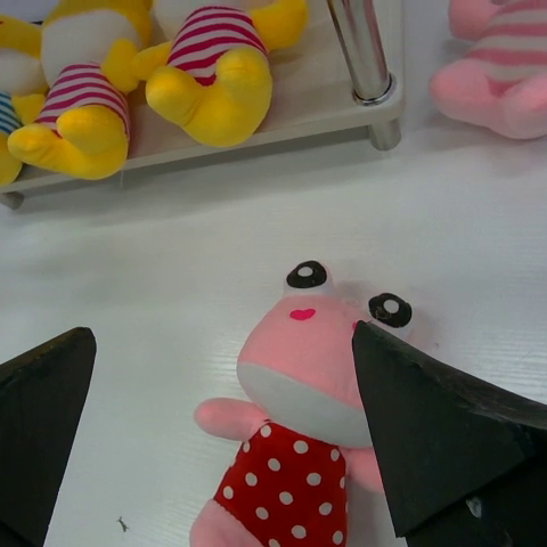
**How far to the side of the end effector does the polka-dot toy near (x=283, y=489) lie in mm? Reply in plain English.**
Measured left/right from the fingertips, the polka-dot toy near (x=283, y=489) sits 32 mm to the right.

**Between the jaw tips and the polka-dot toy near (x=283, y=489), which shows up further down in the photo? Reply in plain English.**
The polka-dot toy near (x=283, y=489) is further down in the photo.

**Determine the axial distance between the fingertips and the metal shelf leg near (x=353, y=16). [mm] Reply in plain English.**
Along where the gripper points, the separation between its tips and the metal shelf leg near (x=353, y=16) is 197 mm.

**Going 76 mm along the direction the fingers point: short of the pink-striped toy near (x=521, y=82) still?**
Yes.

